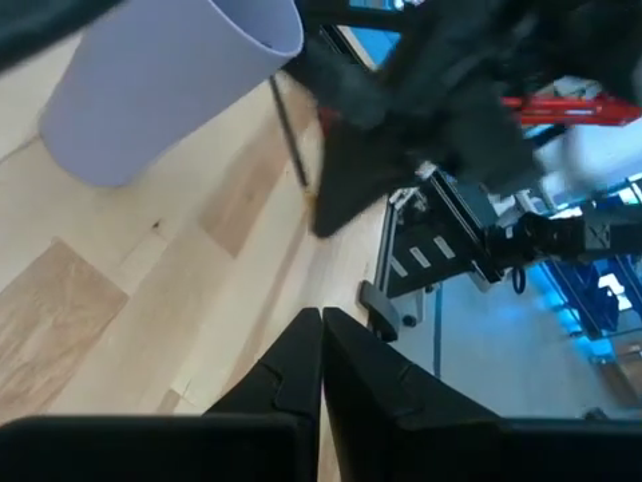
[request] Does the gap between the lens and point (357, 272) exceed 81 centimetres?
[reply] No.
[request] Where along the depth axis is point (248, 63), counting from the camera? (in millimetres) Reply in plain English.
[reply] From where the picture was taken, point (248, 63) is about 180 millimetres away.
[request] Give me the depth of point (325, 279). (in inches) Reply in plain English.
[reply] Relative to the camera, point (325, 279) sits at a depth of 15 inches.
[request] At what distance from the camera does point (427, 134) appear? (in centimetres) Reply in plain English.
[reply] In this image, the depth of point (427, 134) is roughly 24 centimetres.
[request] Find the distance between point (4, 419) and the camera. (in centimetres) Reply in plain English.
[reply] Point (4, 419) is at a depth of 16 centimetres.
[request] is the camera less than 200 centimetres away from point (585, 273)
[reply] No.
